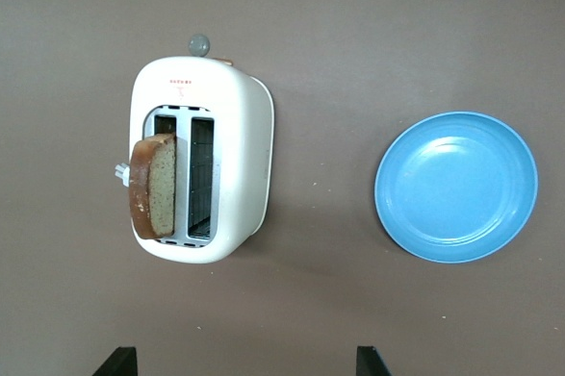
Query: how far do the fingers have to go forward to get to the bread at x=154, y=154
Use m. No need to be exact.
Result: ~0.20 meters.
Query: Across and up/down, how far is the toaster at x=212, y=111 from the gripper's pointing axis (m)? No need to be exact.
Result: 0.05 meters left; 0.15 meters up.
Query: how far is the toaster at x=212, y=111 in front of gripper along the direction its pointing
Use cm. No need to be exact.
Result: ~23 centimeters.
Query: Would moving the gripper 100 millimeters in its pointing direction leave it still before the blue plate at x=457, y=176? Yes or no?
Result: Yes.
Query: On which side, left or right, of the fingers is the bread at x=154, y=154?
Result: Left.
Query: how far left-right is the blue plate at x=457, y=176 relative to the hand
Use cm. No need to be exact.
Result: 25 centimeters right.
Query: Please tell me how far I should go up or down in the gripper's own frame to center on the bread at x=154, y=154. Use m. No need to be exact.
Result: 0.10 meters up.
